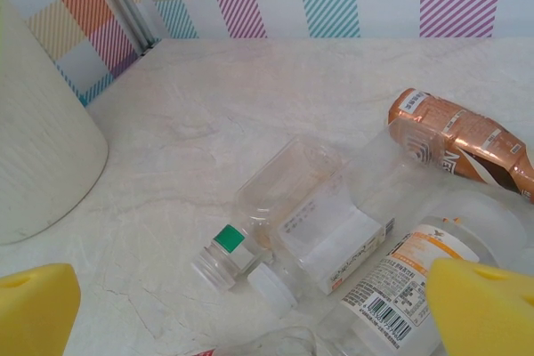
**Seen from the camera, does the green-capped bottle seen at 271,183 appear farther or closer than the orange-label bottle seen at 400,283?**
farther

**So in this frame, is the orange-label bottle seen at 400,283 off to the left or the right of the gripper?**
right

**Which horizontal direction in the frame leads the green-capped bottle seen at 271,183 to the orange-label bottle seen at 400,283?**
right

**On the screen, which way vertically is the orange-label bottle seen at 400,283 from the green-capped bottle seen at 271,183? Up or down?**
down

